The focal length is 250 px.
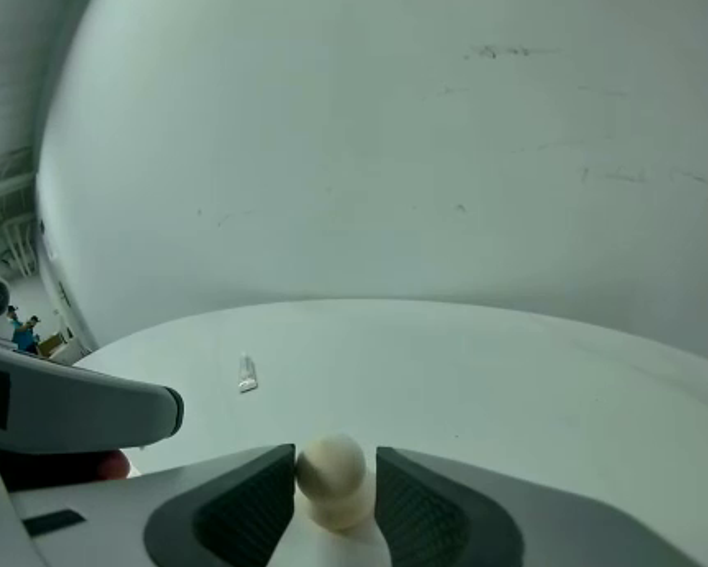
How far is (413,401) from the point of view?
7.13 inches

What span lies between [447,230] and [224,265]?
45.7 cm

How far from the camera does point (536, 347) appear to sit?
21.5cm

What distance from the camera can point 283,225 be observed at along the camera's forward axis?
16.78 inches

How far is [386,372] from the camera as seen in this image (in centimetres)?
22.1

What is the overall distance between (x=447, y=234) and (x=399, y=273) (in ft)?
0.292

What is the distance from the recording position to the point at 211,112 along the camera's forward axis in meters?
0.403

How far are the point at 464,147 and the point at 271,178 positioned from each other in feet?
0.970

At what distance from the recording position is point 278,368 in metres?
0.252

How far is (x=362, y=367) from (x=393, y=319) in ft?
0.332

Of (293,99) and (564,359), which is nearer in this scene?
(564,359)

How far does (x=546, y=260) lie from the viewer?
0.925 feet

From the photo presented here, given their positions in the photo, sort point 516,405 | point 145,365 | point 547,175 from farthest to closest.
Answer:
point 145,365 > point 547,175 > point 516,405

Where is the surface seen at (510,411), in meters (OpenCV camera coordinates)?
(0.118, 0.090, 0.153)

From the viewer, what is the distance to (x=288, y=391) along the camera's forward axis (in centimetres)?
21.4

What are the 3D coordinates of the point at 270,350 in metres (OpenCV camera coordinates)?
(-0.106, 0.083, 0.293)

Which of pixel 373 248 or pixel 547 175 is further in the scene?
pixel 373 248

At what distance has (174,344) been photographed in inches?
14.37

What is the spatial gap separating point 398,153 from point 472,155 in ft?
0.304

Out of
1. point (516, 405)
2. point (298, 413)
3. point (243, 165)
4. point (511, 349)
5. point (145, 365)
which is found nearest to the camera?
point (516, 405)

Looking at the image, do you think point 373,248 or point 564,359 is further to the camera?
point 373,248

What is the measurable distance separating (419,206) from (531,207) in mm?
141

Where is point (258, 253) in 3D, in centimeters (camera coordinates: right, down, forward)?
(-18.4, -6.1, 46.8)
